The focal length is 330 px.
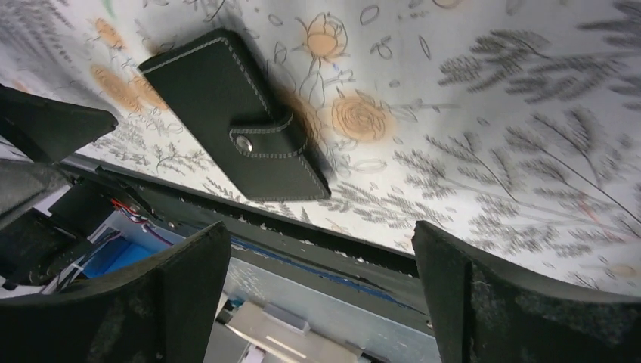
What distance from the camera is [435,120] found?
131mm

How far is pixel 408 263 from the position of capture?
0.804ft

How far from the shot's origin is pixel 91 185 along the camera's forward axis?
0.444 metres

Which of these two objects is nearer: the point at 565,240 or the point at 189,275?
the point at 189,275

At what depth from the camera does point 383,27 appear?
111 mm

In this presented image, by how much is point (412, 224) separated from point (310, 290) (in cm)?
23.9

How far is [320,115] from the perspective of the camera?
15.9 cm

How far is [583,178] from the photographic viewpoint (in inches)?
4.76

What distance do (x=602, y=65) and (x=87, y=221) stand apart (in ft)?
1.774

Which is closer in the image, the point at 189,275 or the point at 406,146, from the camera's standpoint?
the point at 189,275

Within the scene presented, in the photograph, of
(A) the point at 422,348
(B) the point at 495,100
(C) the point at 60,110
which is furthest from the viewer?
(A) the point at 422,348

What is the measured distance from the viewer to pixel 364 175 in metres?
0.180

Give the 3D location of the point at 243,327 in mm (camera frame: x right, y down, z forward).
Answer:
(-160, 284, 648)

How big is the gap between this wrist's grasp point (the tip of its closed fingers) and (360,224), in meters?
0.080

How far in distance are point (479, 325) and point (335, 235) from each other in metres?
0.190

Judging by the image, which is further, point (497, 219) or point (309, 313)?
point (309, 313)

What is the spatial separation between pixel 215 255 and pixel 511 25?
125mm

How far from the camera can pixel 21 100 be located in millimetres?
235

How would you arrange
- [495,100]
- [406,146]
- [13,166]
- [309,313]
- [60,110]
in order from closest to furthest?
[495,100] → [406,146] → [13,166] → [60,110] → [309,313]

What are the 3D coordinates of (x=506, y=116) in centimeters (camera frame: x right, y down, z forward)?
(6.5, -2.5, 11.6)

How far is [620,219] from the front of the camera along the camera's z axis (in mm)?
127

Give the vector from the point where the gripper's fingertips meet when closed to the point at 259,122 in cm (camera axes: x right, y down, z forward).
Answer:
(-3.0, -4.9, 1.1)

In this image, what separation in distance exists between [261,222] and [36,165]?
0.573 ft

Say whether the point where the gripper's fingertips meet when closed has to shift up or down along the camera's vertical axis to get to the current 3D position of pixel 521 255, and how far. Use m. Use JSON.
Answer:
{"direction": "down", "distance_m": 0.019}

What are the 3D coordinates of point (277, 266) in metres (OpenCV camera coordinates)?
(-0.053, 0.094, 0.380)

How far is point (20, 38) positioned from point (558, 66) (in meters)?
0.332

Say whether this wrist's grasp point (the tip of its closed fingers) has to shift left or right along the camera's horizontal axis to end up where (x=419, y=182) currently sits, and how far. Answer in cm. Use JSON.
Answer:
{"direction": "right", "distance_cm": 4.9}
